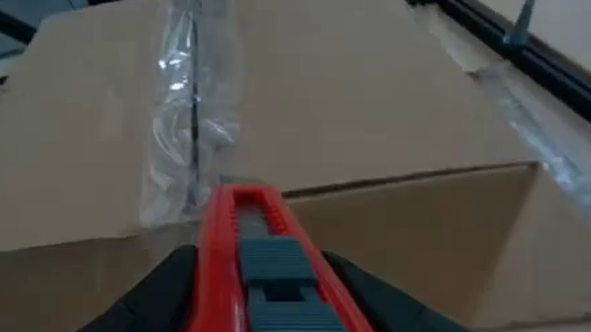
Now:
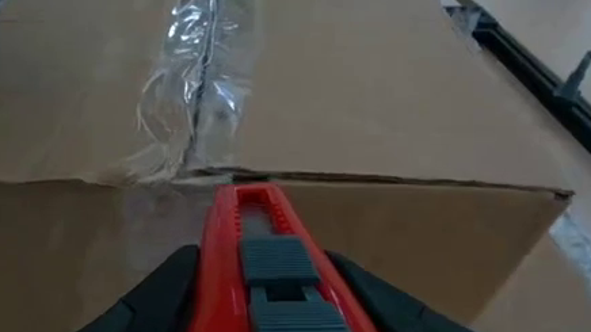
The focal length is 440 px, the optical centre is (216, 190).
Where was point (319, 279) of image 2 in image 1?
on the gripper
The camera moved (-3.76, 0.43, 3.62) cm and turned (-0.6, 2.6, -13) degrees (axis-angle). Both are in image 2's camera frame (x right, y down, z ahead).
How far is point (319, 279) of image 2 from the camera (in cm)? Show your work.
In image 1: it moves with the camera, so can't triangulate
Depth by eye ≈ 7.9 cm
